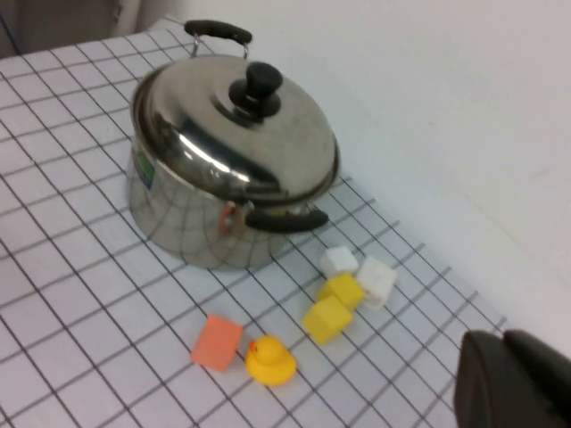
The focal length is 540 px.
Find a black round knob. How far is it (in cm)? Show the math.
Position in the image: (252, 94)
Endpoints: (242, 112), (278, 71)
Size in the image = sqrt((278 - 242)**2 + (112 - 71)**2) = 55 px
True size ~ 5.3 cm
Depth = focal length * true size / size in the image = 540 * 5.3 / 55 = 52.0 cm
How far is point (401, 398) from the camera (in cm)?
60.3
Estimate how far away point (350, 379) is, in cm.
59.4
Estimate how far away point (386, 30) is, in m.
0.692
